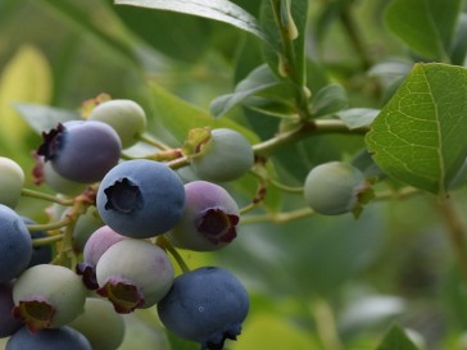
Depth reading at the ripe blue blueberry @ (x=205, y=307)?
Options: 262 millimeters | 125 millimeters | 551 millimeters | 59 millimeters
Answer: 262 millimeters
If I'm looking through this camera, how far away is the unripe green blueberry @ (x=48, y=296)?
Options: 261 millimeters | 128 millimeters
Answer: 261 millimeters
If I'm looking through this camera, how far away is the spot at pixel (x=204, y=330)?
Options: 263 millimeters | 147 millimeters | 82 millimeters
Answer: 263 millimeters
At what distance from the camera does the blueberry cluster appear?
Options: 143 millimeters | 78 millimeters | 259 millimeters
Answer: 259 millimeters
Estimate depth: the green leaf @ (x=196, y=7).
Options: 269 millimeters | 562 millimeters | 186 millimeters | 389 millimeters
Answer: 269 millimeters
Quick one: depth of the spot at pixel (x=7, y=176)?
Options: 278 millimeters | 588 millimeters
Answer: 278 millimeters
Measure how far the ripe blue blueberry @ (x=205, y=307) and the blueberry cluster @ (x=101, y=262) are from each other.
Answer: 19 millimeters
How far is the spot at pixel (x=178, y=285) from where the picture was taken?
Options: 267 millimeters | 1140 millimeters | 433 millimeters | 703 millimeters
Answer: 267 millimeters
